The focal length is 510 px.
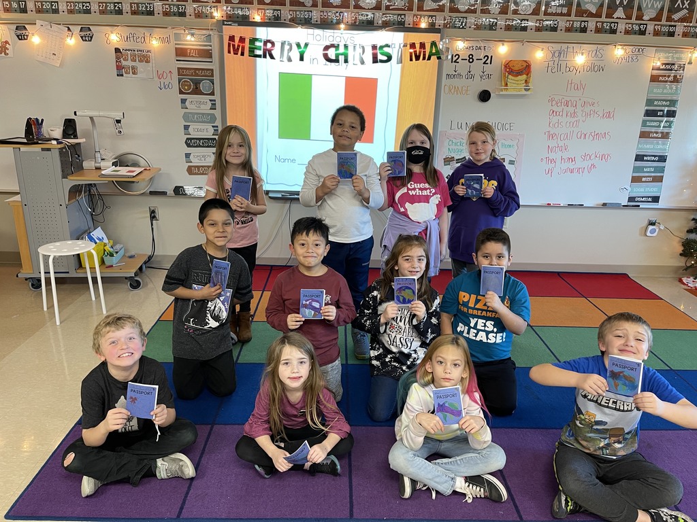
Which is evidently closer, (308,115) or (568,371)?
(568,371)

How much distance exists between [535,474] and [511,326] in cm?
73

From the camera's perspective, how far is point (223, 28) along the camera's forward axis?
4414mm

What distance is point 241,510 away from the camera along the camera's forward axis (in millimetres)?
2121

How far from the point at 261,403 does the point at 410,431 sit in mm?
680

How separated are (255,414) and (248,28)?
3.51 m

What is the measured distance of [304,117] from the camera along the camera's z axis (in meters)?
4.71

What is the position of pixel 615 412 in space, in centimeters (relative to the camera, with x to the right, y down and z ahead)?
(115, 65, 218)

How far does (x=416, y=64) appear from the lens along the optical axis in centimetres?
456

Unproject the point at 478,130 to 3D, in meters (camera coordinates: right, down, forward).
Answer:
(0.86, -0.86, 3.35)

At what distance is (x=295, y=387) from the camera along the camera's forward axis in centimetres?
220

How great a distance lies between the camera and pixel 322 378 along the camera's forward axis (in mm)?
2320

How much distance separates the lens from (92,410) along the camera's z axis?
7.02ft

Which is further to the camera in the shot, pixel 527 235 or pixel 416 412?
pixel 527 235

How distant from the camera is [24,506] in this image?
6.89 feet

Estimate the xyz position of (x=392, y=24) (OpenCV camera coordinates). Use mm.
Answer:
(389, -2100, 4477)

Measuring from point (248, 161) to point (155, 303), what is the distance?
5.24 feet

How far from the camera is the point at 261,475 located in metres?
2.30

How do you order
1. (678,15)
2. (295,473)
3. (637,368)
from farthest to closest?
(678,15) > (295,473) > (637,368)

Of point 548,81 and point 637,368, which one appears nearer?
point 637,368

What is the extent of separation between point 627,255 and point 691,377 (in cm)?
222

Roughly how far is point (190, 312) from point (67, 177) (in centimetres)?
225

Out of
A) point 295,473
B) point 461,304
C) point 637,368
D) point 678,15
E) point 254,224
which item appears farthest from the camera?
point 678,15
